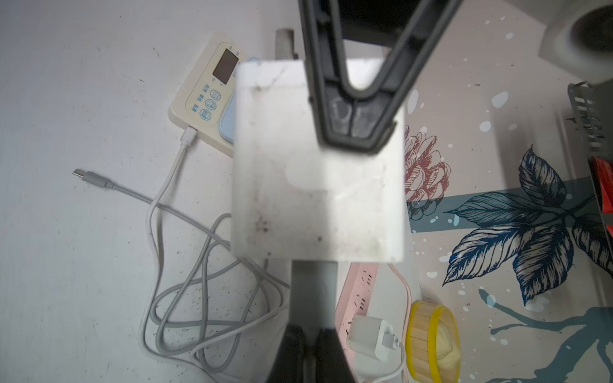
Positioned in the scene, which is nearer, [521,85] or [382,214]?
[382,214]

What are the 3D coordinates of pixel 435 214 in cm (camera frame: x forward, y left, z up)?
(61.2, -36.5, -6.6)

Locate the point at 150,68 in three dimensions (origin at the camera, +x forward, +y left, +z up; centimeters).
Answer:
(23.7, 17.4, 12.5)

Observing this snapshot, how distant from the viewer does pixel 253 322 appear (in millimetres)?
266

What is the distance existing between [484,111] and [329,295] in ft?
2.200

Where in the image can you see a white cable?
(189, 135)

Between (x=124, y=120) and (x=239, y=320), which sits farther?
(x=239, y=320)

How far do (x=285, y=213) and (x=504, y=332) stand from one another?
731 mm

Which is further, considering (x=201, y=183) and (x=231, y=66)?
(x=231, y=66)

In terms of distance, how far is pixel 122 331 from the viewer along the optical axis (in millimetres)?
191

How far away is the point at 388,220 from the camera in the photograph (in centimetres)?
6.2

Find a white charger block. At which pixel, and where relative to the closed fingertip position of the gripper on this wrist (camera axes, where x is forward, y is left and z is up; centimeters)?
(318,185), offset (-3.2, -0.3, 5.2)

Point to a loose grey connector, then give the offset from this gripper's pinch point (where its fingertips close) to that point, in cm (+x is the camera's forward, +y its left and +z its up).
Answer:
[90,177], offset (9.6, 19.4, 6.1)

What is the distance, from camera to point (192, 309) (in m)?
0.229

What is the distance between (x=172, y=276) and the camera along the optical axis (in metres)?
0.221

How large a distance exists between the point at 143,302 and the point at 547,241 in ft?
2.374

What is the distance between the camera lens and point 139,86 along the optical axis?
8.95 inches

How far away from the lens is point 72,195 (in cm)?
18.4

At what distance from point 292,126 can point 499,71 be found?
692mm

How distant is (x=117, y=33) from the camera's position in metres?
0.222
